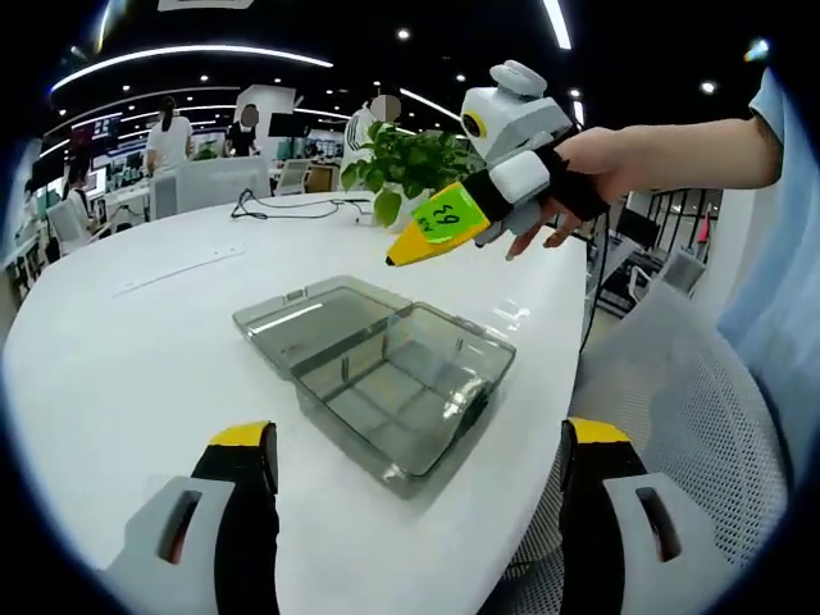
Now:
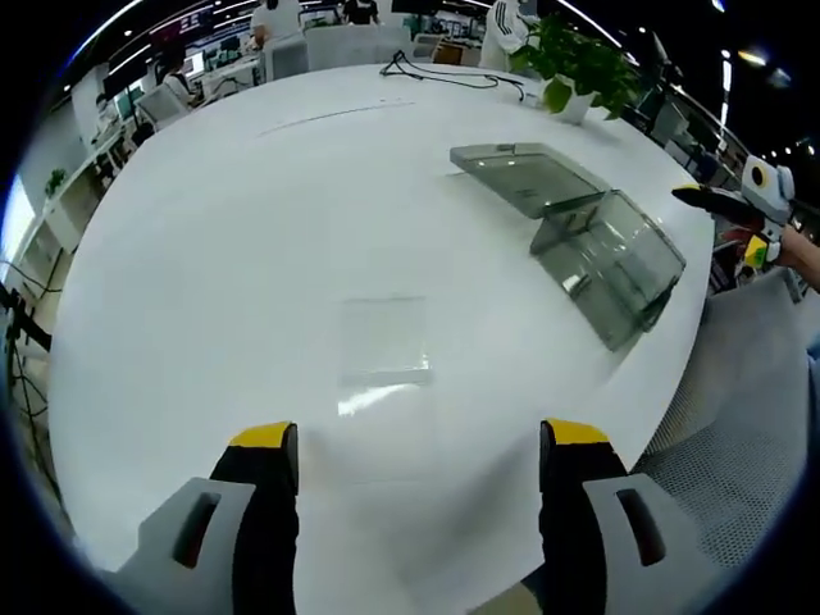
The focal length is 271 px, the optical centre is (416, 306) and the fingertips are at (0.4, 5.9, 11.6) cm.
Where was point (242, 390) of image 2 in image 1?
out of view
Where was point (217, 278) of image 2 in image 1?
out of view
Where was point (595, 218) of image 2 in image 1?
[391, 345]
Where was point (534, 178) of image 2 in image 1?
[314, 325]
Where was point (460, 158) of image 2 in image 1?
[240, 323]
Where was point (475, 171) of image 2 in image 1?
[250, 335]
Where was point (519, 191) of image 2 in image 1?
[285, 350]
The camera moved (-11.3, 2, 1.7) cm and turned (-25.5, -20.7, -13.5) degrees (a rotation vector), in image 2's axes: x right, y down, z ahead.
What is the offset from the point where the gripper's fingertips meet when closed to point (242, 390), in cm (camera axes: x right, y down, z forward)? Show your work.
Match in image 1: out of view, so can't triangulate
Estimated depth ≈ 13.0 cm
Right of the camera ≈ -10.2 cm
Down from the camera ≈ 4.9 cm
From the fingertips = (right, down, depth) − fingertips = (-10.2, 4.9, 13.0) − (0.4, 5.9, 11.6) = (-10.6, -1.0, 1.4) cm
Would closing now pinch that exact spot? no
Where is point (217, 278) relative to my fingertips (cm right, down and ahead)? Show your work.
Match in image 1: out of view, so can't triangulate
Estimated depth ≈ 16.7 cm
Right of the camera ≈ -15.4 cm
Down from the camera ≈ -2.1 cm
From the fingertips = (right, down, depth) − fingertips = (-15.4, -2.1, 16.7) − (0.4, 5.9, 11.6) = (-15.8, -8.0, 5.1) cm
Would closing now pinch that exact spot? no
